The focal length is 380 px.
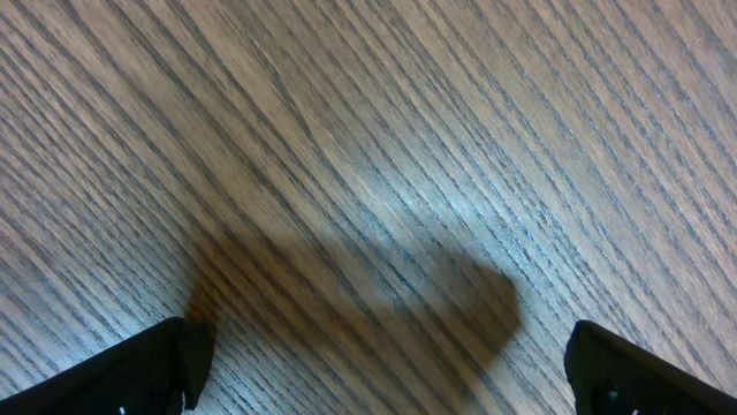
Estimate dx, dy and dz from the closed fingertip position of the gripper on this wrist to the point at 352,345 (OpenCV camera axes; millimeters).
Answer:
(-4, 4, 8)

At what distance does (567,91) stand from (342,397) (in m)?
0.11

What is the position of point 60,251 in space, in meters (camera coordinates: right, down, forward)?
(-0.076, 0.010, 0.090)

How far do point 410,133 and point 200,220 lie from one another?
0.06 m

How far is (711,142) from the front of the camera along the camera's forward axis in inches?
4.58

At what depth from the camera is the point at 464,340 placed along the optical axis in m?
0.11

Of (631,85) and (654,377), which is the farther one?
(631,85)

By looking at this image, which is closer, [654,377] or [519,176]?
[654,377]

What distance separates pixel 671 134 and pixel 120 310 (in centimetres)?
16.5

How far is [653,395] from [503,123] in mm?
71

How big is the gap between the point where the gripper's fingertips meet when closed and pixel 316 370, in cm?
1.9

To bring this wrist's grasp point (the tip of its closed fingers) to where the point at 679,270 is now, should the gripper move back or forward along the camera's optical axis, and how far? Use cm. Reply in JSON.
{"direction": "forward", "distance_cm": 2.3}

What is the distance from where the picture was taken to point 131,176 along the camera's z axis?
0.300ft

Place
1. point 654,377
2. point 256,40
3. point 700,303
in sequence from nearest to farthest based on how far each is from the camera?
point 654,377 < point 256,40 < point 700,303

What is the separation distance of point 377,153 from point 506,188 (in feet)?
0.13

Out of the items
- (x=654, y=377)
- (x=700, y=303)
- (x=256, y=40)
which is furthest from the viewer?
(x=700, y=303)

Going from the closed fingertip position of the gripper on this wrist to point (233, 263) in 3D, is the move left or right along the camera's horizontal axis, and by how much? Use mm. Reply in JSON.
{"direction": "left", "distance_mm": 34}

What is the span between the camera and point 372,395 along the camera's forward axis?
105 millimetres

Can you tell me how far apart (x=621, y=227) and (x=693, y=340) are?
4.8 cm

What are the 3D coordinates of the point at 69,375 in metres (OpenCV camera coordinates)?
(-0.052, 0.029, 0.064)

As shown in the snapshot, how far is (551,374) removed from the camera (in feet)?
0.37

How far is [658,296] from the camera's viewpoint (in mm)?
118

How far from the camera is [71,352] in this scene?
0.304ft

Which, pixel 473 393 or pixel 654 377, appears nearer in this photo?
pixel 654 377

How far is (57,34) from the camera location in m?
0.09

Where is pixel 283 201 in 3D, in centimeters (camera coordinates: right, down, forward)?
(-2.2, -0.2, 9.7)

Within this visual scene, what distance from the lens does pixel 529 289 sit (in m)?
0.11
